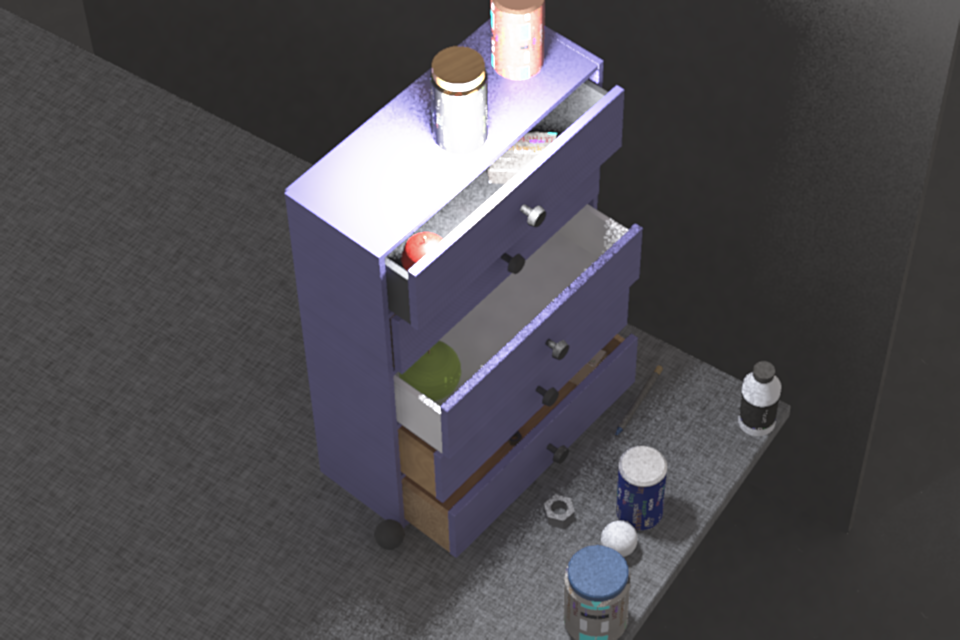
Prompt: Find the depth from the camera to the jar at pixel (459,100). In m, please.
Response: 2.66

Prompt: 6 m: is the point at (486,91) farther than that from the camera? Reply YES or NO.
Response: NO

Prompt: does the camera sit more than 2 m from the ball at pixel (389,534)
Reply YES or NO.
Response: YES

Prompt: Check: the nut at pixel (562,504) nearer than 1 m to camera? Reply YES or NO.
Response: NO

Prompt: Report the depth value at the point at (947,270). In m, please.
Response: 4.46

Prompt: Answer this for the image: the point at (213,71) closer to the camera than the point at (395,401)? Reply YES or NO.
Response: NO

